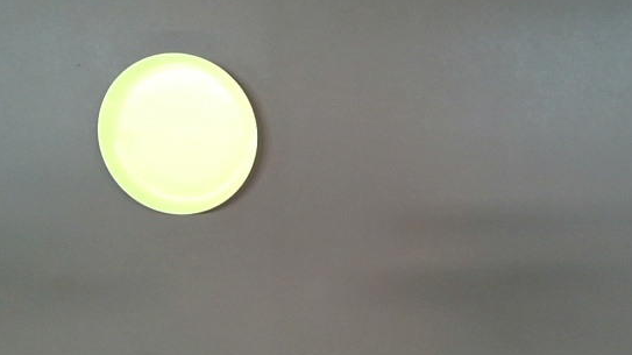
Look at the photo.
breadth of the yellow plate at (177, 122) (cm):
18.3
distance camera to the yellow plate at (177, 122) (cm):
52.6
